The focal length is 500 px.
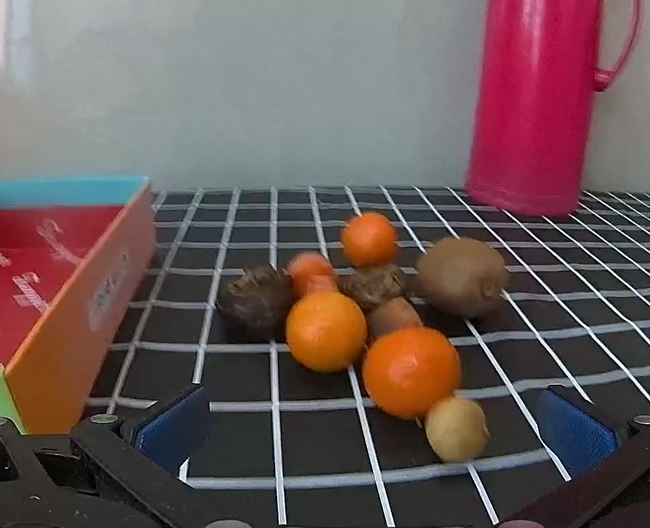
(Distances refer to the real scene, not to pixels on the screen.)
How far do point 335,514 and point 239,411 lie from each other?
72 millimetres

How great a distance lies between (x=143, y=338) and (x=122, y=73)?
0.370 metres

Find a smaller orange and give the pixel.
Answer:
(369, 239)

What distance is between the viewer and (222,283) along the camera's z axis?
13.44 inches

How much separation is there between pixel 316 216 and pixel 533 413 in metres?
0.293

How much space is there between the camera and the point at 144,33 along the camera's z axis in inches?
19.44

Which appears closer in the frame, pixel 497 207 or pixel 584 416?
pixel 584 416

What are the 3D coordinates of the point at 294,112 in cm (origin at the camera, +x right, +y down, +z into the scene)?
(-3.6, -17.2, 55.1)

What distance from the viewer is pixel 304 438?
8.35 inches

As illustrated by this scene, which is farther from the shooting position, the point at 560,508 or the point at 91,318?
the point at 91,318

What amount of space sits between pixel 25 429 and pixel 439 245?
0.251 meters

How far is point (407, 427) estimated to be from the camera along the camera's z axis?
0.717 feet

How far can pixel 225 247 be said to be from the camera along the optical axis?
0.396 metres

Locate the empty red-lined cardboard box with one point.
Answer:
(62, 336)

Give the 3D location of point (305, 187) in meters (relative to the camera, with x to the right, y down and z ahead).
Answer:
(-0.022, -0.085, 0.551)

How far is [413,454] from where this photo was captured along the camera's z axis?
20.2cm

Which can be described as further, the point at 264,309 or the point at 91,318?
the point at 264,309

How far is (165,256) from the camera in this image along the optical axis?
1.235 ft

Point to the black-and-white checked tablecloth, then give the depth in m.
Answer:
(609, 289), 0.348 m

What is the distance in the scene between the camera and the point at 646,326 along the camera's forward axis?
297 millimetres
